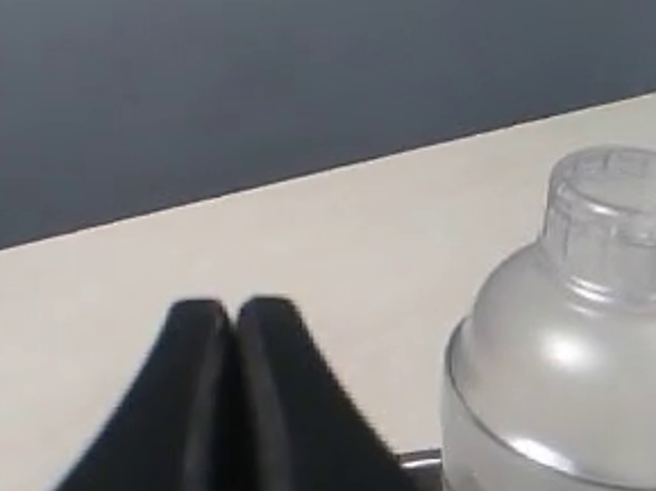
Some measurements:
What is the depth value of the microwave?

Microwave not visible

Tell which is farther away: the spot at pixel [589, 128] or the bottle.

The spot at pixel [589, 128]

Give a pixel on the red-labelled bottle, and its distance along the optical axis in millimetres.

Red-labelled bottle not visible

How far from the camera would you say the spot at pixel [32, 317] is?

612 millimeters

